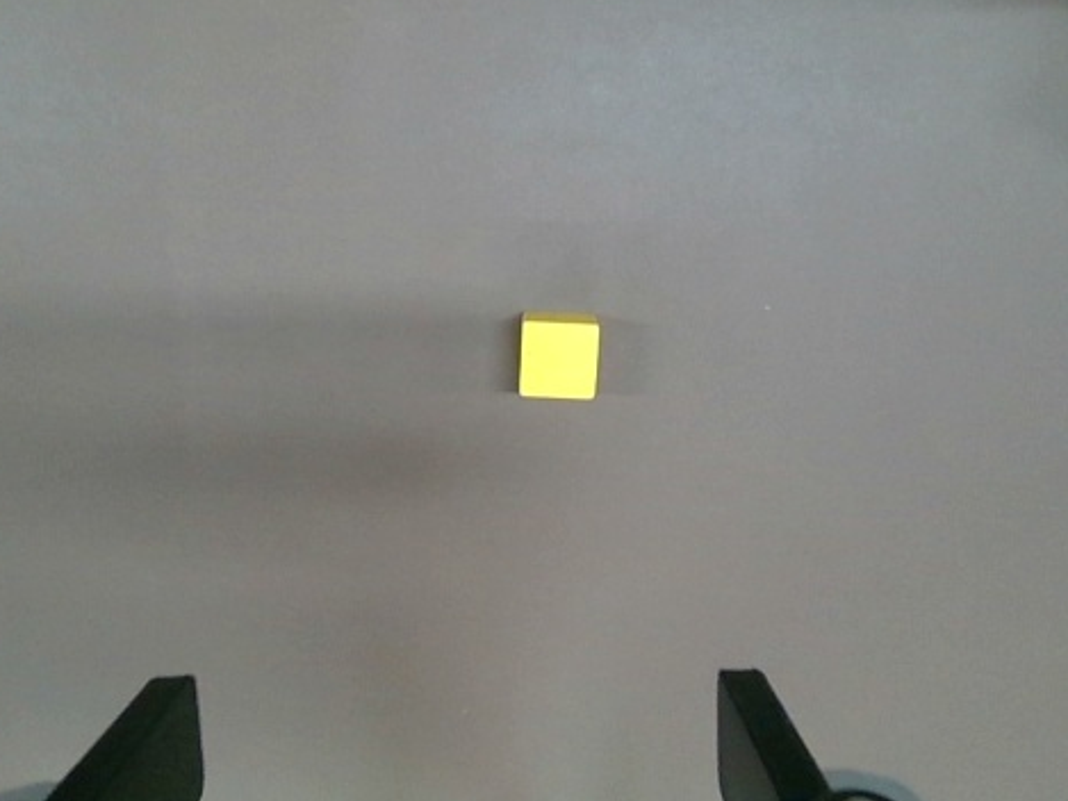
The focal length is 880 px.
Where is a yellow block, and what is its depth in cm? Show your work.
Position in the image: (561, 342)
Endpoints: (557, 396), (561, 314)
Apparent span = sqrt((561 - 557)^2 + (396 - 314)^2) = 82 px
Physical span: about 5.3 cm
Depth = focal length * physical span / apparent span = 880 * 5.3 / 82 = 56.9 cm
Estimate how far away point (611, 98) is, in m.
0.57
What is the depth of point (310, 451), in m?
0.63
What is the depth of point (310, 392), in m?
0.62
